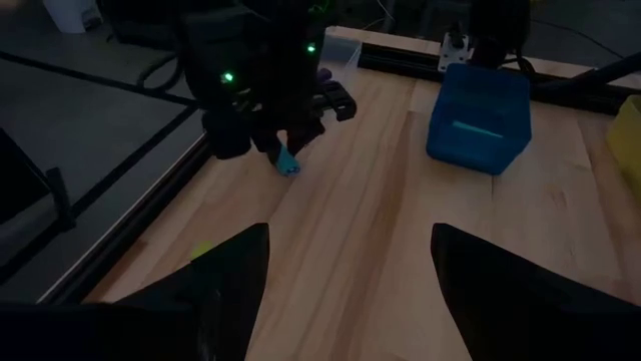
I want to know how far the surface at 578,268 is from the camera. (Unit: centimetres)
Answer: 35.9 centimetres or so.
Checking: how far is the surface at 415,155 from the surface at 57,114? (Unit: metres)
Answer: Just about 2.290 metres.
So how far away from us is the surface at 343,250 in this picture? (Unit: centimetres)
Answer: Close to 36.8 centimetres.
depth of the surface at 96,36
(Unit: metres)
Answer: 2.675 metres.
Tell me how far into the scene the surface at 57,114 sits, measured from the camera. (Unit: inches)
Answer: 76.0 inches from the camera.
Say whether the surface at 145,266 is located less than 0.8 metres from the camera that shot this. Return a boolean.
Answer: true
